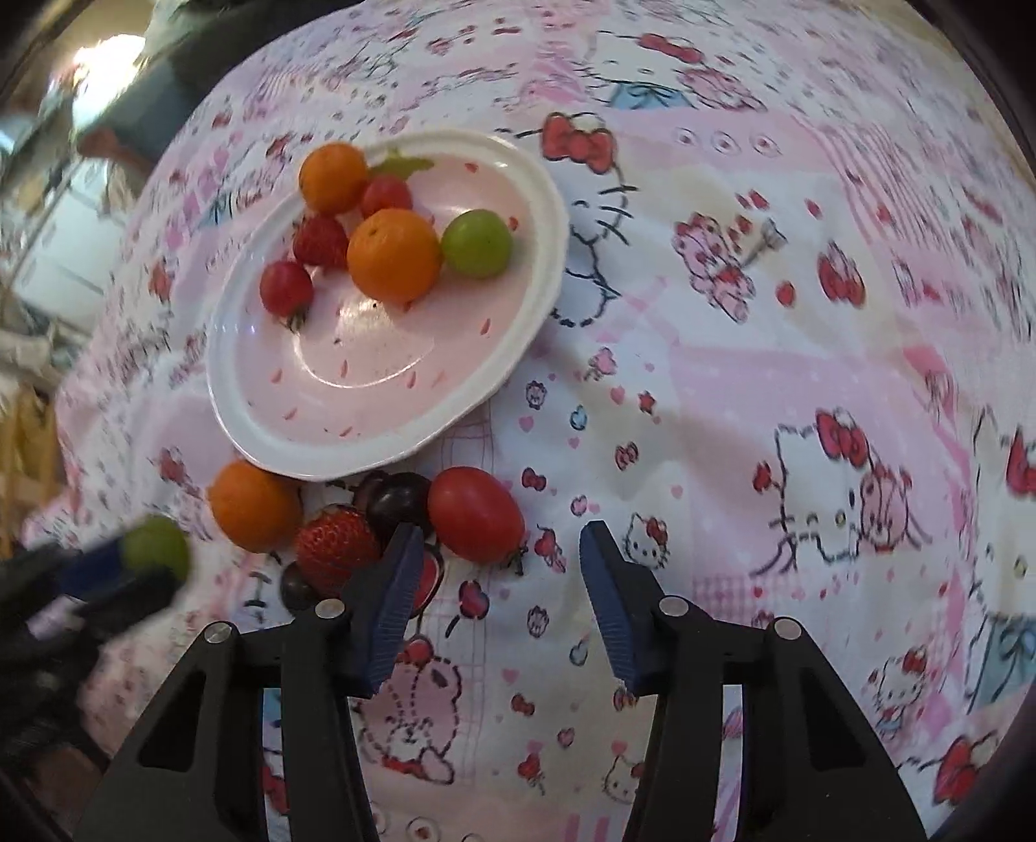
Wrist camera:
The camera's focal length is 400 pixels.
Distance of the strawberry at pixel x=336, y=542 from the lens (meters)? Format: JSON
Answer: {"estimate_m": 0.127}
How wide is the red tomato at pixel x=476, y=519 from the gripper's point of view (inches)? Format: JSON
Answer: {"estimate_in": 1.1}
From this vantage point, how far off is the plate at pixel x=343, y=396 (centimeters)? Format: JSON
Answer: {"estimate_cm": 17.6}
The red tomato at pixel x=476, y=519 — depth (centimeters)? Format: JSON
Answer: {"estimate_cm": 12.4}
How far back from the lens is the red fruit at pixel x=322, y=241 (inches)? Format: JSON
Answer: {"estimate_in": 7.1}
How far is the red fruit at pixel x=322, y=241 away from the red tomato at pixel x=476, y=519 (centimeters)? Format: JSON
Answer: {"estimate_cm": 16.6}
